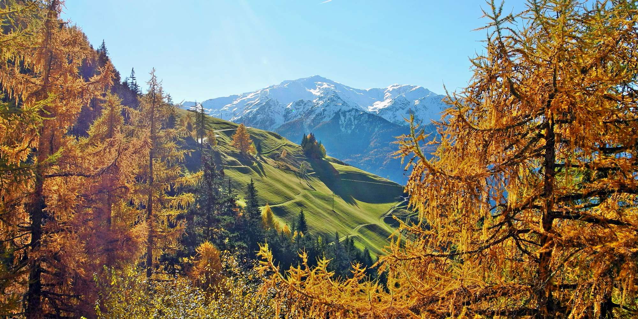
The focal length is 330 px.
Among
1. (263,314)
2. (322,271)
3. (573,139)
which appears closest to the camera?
(573,139)

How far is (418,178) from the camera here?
18.2 ft

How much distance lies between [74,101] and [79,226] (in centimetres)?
556

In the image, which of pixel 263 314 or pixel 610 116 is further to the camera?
pixel 263 314

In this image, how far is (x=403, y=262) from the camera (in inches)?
262

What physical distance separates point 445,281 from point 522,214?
6.24 feet

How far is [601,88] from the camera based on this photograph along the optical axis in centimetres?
446

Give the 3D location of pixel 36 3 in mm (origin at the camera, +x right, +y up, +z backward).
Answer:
(-7431, 4104, -8562)

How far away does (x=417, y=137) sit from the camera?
17.6 ft

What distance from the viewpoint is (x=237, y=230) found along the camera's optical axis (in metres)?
60.2

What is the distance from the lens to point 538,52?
5.24 m

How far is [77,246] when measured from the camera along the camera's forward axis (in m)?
13.6

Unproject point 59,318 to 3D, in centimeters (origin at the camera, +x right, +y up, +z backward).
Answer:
(-1015, -621, -1273)

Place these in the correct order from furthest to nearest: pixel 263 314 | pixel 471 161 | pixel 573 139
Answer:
pixel 263 314, pixel 471 161, pixel 573 139

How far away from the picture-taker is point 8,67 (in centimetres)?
1125

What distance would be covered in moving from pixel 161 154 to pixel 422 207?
23.4m

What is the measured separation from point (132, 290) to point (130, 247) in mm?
5811

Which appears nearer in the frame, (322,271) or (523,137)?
(523,137)

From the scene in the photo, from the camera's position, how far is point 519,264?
19.1 feet

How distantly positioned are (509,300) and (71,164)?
1641 cm

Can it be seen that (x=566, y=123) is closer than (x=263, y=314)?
Yes

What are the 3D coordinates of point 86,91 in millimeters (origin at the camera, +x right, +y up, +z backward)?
(-10773, 3172, -15070)

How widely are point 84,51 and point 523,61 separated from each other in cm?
1692
